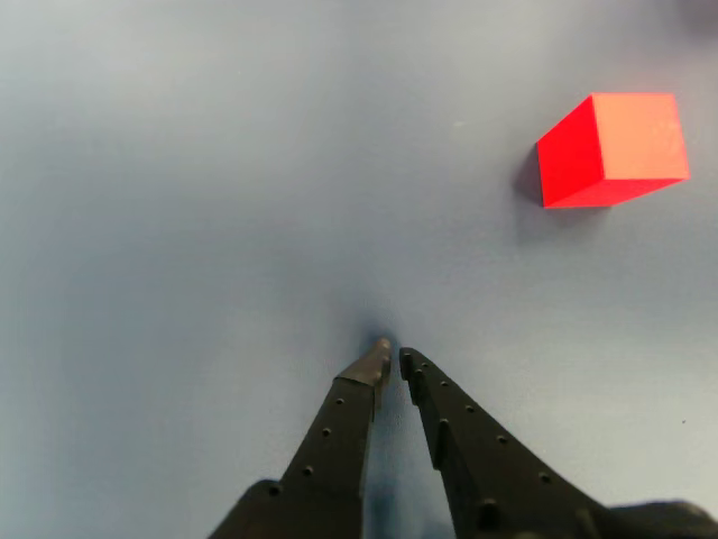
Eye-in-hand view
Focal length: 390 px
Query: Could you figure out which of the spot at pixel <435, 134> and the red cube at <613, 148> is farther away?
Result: the spot at pixel <435, 134>
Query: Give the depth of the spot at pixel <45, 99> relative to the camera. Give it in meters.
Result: roughly 0.182 meters
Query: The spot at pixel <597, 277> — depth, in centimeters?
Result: roughly 15.1 centimeters
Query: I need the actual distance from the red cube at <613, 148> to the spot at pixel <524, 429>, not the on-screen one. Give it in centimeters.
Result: roughly 10.1 centimeters
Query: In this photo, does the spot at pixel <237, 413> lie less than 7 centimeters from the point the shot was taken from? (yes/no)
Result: no
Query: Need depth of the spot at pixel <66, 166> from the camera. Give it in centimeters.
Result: roughly 17.6 centimeters
